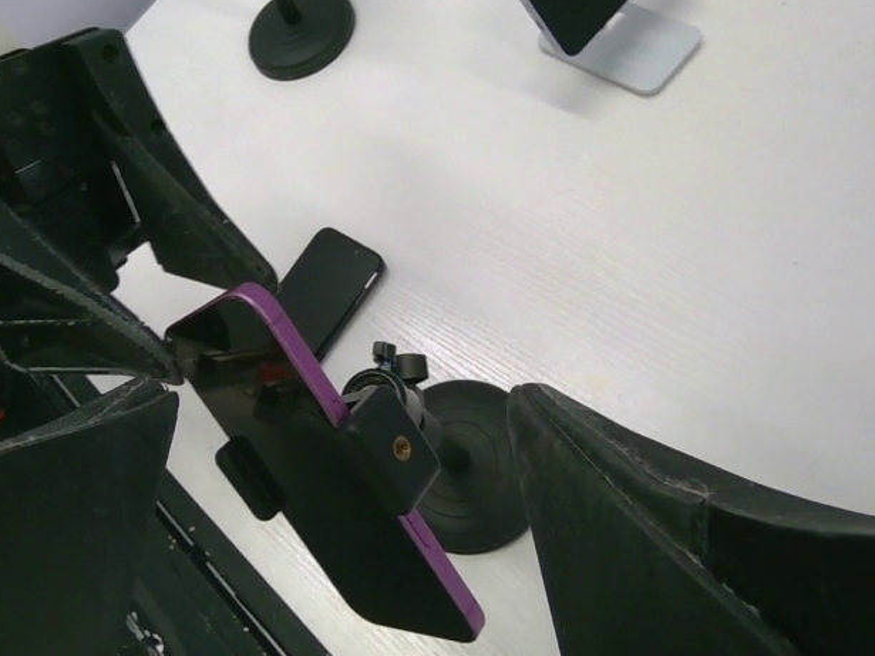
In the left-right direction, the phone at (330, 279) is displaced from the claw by 0.5 inches left.
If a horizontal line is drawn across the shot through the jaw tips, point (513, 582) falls below it.
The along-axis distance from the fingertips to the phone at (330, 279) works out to 9.9 inches.
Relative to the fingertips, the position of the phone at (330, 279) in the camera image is higher.
